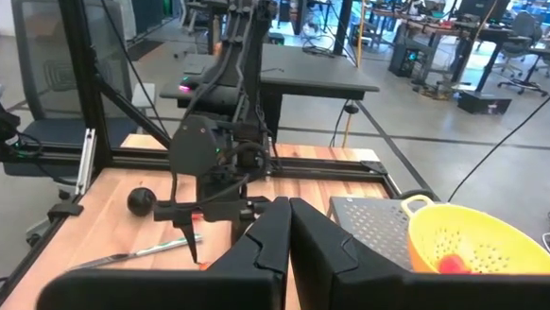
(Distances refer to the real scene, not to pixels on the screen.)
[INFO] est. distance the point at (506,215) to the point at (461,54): 3.0 m
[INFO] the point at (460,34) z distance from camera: 4.1 m
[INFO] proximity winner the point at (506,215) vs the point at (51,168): the point at (51,168)
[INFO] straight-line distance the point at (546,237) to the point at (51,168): 2.7 m
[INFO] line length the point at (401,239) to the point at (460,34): 4.6 m
